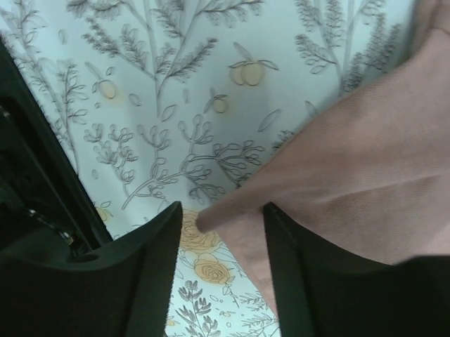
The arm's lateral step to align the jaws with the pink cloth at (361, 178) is 5.6 centimetres right.
